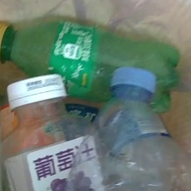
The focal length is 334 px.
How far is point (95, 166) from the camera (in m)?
0.200
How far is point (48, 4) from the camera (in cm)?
25.4
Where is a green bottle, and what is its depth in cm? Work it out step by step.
Pixel: (87, 55)
Edge pixels: (71, 96), (86, 24)
Apparent size = √((86 − 71)² + (96 − 24)²) = 74 px
Real size ≈ 5.9 cm
Distance = focal length × real size ÷ apparent size = 334 × 5.9 ÷ 74 = 26.6 cm
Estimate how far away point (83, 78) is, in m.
0.253
